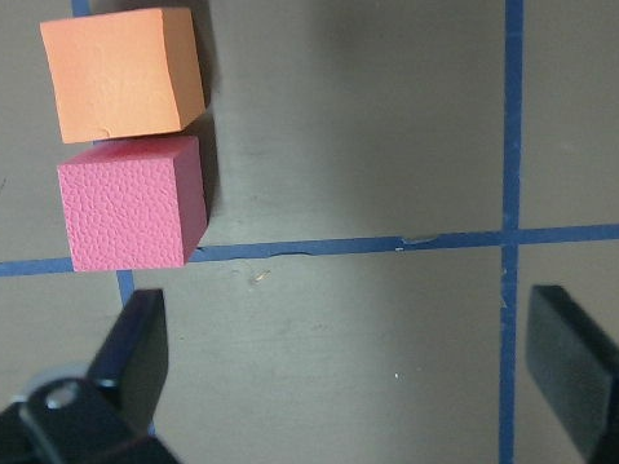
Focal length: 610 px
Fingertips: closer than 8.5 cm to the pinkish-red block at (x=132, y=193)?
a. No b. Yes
a

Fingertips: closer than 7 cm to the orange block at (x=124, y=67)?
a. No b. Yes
a

